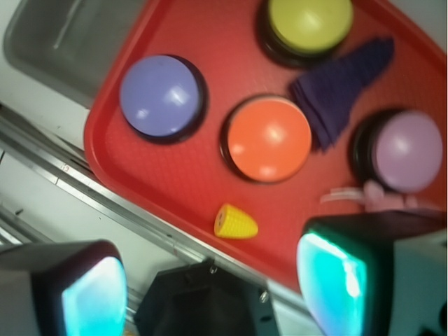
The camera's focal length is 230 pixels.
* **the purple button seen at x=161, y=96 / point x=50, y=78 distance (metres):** 0.15
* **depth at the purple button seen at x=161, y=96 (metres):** 0.20
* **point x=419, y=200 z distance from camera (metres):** 0.21
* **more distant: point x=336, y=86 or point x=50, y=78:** point x=50, y=78
